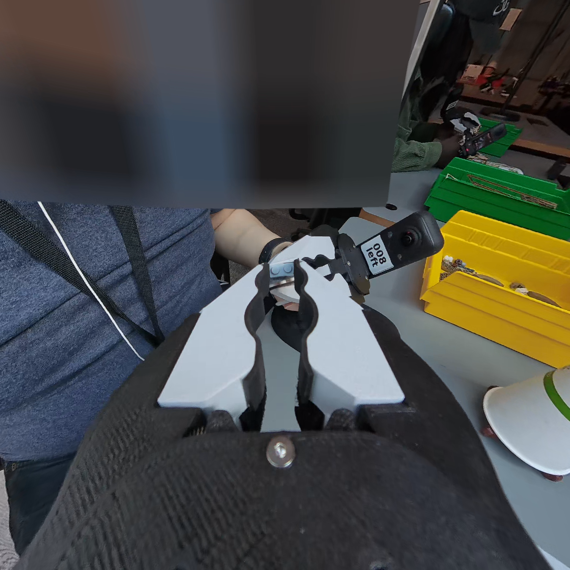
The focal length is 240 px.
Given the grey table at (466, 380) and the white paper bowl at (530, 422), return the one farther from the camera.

the grey table

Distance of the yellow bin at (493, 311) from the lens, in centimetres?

34.0 centimetres

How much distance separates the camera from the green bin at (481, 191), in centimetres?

53.0 centimetres

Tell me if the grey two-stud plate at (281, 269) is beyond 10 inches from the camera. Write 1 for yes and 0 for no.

0

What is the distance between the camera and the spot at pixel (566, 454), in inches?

8.9 inches

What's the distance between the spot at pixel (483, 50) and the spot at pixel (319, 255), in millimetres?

1179 millimetres

